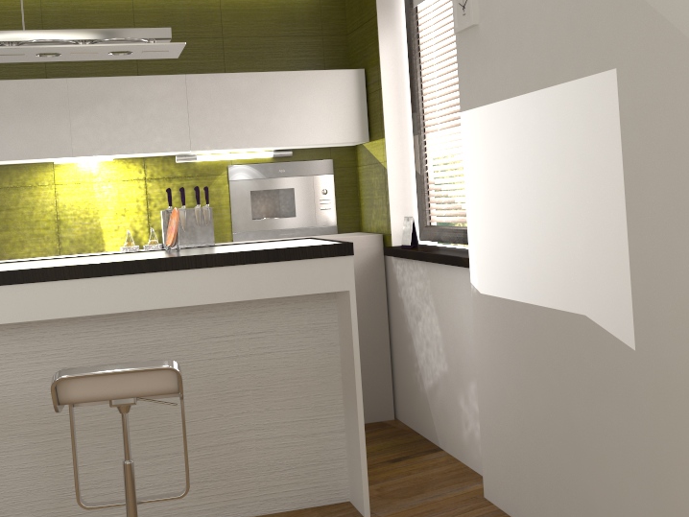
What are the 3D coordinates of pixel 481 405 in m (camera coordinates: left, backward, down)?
(-0.57, -3.66, 0.62)

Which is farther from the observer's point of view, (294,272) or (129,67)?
(129,67)

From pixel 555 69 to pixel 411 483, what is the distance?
201 cm

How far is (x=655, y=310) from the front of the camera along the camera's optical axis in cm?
249

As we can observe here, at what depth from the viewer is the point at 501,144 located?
3.27 metres

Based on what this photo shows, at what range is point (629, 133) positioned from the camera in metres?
2.52

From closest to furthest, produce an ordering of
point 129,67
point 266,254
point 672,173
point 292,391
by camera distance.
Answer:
point 672,173 < point 266,254 < point 292,391 < point 129,67

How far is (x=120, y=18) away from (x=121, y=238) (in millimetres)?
1294

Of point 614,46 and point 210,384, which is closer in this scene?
point 614,46

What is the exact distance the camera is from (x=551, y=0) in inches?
112

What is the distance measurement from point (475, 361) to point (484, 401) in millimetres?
340

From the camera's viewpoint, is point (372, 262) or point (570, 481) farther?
point (372, 262)

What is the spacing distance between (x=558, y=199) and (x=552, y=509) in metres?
1.13

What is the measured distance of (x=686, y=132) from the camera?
229cm

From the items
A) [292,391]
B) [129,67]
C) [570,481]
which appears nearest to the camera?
[570,481]

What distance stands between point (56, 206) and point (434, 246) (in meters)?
2.18

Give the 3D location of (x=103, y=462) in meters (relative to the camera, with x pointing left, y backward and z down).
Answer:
(0.98, -3.43, 0.83)

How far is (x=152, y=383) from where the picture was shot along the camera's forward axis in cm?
267

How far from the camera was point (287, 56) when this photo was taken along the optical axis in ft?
17.0

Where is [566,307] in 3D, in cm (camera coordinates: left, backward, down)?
(-75, -294, 16)

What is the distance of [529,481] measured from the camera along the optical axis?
3.31 m

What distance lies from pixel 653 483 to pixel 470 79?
1698 millimetres

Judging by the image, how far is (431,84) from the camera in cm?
462
